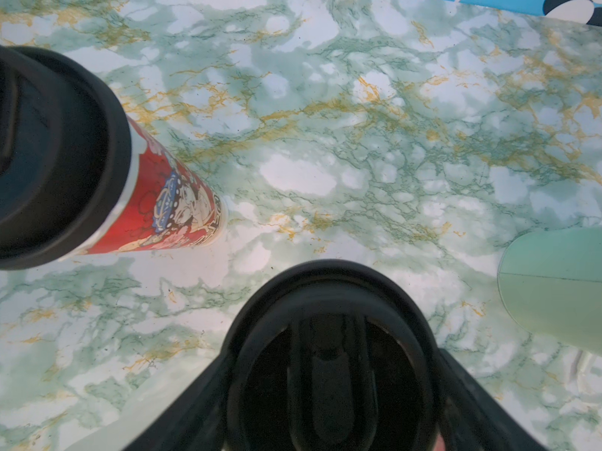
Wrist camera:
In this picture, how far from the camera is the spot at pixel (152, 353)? 0.266 m
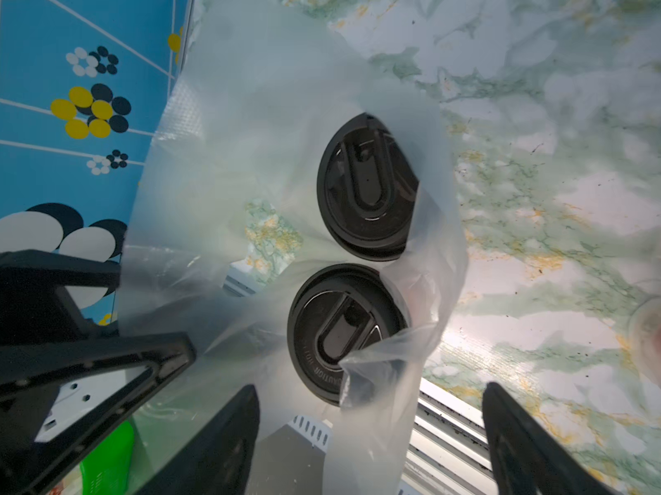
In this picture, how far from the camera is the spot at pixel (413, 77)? 0.312 m
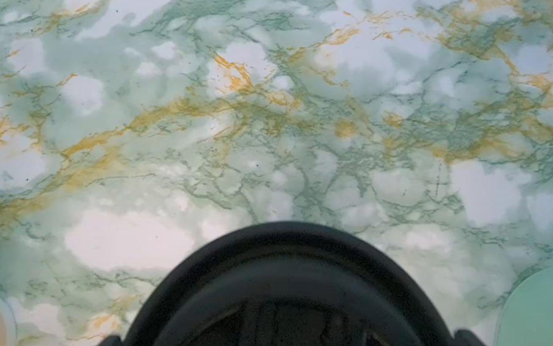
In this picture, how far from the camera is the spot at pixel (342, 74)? 0.291 m
